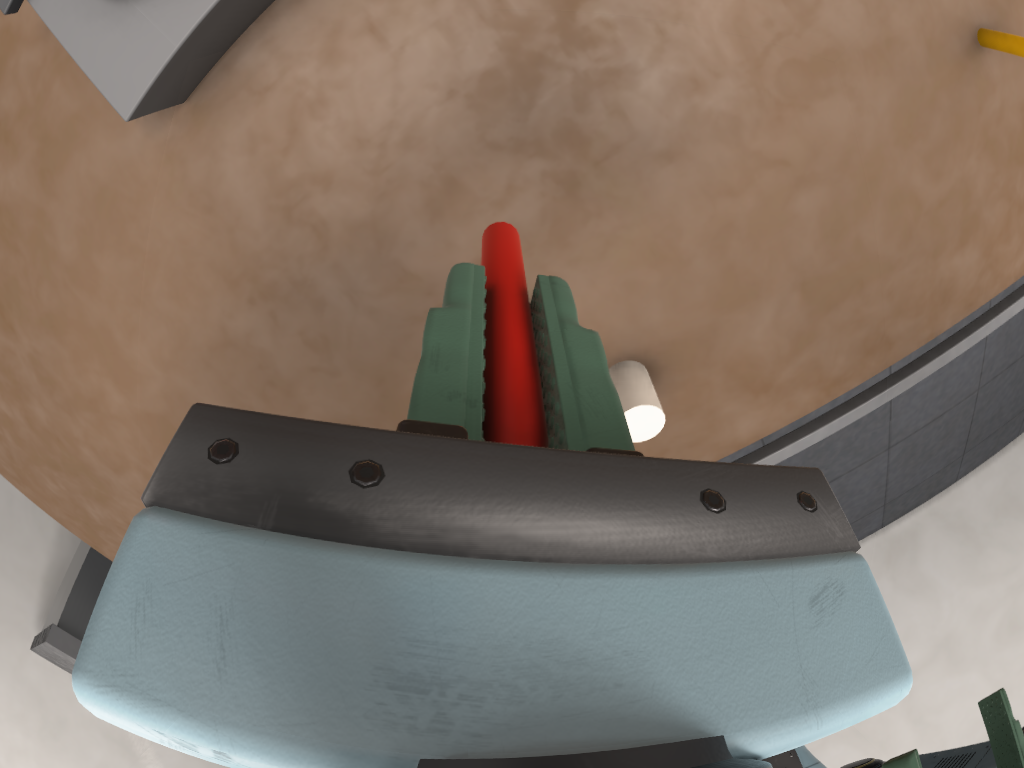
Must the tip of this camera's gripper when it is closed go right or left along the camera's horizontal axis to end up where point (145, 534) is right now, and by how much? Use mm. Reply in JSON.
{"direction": "left", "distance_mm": 41}

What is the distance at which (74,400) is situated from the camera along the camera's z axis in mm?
354

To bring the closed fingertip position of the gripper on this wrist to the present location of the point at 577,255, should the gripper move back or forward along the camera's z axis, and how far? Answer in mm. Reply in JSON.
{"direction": "forward", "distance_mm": 144}

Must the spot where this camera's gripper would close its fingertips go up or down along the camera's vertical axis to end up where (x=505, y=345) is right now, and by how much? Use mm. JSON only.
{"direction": "down", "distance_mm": 18}

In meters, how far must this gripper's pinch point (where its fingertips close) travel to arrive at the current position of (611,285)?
0.177

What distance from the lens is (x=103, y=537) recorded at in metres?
0.530

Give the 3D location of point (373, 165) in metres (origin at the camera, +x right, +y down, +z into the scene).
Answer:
(-0.081, -0.128, 0.251)

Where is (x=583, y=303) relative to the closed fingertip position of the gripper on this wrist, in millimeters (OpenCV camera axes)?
(50, -27, 167)

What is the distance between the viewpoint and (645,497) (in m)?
0.065

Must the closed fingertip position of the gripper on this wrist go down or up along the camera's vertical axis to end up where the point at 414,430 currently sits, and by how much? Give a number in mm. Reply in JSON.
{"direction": "down", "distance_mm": 36}

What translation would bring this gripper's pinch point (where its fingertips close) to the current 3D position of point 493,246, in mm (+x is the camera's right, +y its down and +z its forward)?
(-5, -23, 21)

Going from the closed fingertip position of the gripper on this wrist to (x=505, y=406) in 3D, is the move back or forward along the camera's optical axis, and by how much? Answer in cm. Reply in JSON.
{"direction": "back", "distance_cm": 4.9}

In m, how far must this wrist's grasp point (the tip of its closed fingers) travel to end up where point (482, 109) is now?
0.151

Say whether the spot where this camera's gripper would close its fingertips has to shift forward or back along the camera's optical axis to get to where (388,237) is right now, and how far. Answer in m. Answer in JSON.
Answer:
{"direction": "forward", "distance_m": 0.131}

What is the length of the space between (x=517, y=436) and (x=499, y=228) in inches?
4.57

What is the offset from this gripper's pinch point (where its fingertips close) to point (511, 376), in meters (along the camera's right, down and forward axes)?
(0.002, 0.026, -0.041)

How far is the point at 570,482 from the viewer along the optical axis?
0.213ft

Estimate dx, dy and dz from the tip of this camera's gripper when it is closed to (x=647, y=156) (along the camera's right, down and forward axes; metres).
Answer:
(0.082, -0.107, 0.103)
